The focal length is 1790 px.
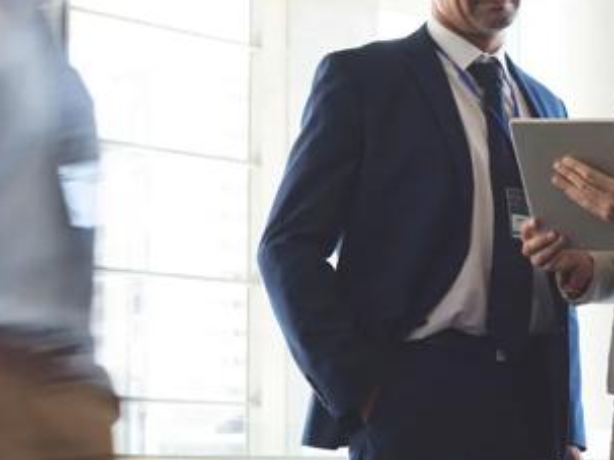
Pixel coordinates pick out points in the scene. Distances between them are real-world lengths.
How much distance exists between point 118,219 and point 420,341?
0.86 meters

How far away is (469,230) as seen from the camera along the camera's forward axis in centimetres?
309

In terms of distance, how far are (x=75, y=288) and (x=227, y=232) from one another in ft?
46.6

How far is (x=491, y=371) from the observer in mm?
3030

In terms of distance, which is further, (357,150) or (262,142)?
(262,142)

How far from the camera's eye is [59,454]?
1972mm

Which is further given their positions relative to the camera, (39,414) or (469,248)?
(469,248)

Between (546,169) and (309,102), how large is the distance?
56 centimetres

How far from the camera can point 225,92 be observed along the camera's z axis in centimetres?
1616

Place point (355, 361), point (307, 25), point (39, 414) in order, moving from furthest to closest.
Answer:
point (307, 25), point (355, 361), point (39, 414)

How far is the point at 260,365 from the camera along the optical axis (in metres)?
16.2

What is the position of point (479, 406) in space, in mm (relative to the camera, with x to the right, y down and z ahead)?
(290, 297, 3005)

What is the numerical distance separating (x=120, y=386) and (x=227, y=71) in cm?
1411

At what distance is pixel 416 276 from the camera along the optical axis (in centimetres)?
305

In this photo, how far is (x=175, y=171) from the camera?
628 inches

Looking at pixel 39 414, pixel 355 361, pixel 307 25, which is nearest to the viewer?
pixel 39 414

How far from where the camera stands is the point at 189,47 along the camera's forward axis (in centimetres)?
1588

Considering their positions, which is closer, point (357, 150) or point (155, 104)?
point (357, 150)

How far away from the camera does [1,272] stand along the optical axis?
1.98m

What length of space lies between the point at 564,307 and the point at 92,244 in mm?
1311

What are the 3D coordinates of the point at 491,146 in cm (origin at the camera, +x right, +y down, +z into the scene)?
(33, -15, 320)

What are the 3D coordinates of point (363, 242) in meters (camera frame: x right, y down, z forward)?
(0.10, 0.02, 3.12)

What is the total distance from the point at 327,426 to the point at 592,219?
2.05 feet
